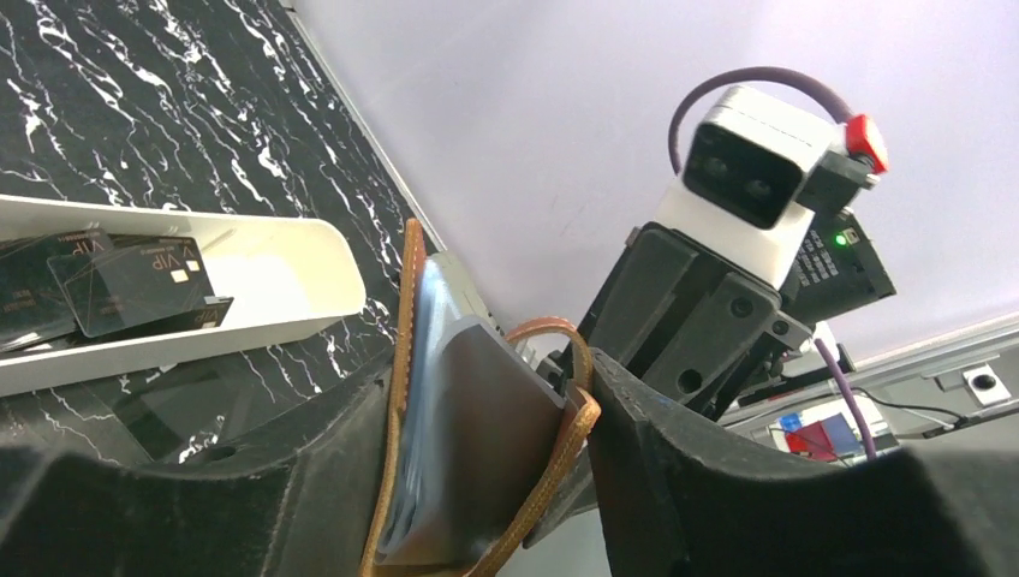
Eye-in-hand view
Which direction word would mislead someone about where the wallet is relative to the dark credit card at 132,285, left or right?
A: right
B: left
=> B
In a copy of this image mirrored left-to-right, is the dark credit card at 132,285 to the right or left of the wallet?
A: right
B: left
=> A
